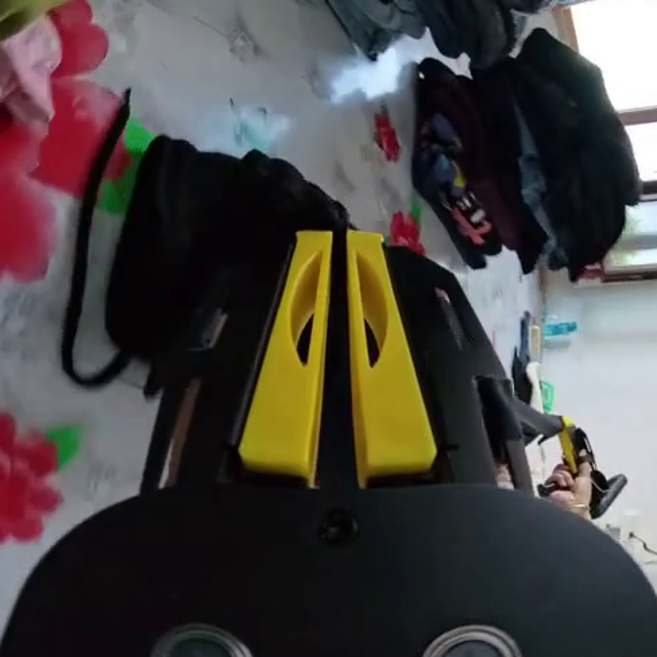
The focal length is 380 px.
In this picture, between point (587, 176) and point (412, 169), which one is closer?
point (587, 176)

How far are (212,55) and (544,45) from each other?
56.6cm

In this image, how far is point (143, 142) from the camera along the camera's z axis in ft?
0.747

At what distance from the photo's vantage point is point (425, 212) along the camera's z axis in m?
0.655

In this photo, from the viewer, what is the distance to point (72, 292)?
0.205 metres

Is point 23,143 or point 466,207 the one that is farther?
point 466,207

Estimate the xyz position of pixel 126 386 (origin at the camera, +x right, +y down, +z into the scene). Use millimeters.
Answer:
(-136, 45, 241)

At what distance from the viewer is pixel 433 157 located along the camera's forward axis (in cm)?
58.1

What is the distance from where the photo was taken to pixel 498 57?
382mm

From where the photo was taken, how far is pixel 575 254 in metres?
0.626

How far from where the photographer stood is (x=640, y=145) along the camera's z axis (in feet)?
5.339

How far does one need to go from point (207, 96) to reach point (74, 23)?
0.124 m

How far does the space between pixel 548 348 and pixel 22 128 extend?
8.828 ft

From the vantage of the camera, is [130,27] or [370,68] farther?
[370,68]

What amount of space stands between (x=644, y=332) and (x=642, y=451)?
0.735 meters

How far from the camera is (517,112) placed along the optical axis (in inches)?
19.18

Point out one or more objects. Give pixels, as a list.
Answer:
- black long pants [200,242]

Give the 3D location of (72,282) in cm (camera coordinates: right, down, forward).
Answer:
(-15.8, -2.0, 20.4)
